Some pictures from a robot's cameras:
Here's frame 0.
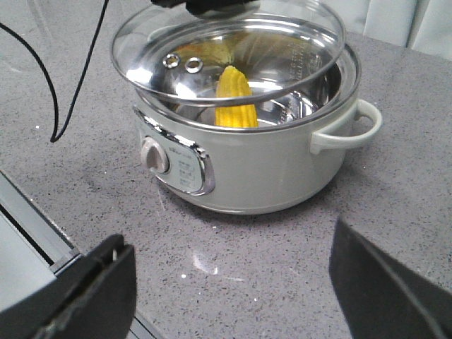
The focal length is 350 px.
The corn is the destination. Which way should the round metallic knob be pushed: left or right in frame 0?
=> right
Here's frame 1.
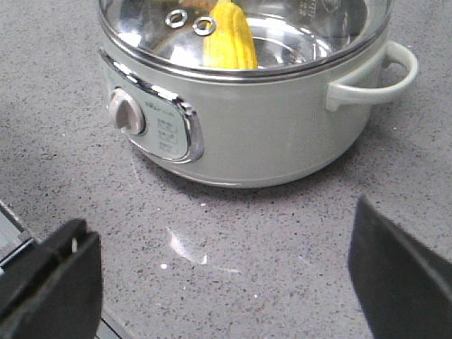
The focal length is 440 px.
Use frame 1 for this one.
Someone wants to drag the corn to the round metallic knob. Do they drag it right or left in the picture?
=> left
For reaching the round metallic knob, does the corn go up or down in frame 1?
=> down
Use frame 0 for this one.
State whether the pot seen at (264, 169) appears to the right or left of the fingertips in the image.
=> right
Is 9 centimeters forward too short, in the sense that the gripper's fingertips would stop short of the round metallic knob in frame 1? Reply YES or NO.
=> YES
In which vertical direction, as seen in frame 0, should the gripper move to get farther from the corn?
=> down
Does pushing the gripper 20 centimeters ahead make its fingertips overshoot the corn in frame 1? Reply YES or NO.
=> NO
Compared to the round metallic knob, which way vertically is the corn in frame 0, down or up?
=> up
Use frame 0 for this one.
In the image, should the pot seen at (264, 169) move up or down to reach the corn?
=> up
